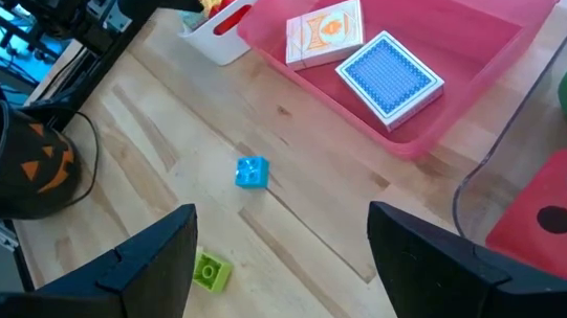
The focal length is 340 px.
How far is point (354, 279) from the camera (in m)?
0.317
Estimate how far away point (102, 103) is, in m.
0.602
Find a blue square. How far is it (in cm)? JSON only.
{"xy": [386, 73], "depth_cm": 34.5}
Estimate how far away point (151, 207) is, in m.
0.467
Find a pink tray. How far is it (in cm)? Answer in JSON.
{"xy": [464, 20], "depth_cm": 34.6}
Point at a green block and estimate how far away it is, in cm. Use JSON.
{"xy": [213, 269], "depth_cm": 36.7}
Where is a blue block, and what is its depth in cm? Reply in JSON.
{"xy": [253, 165], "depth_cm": 38.5}
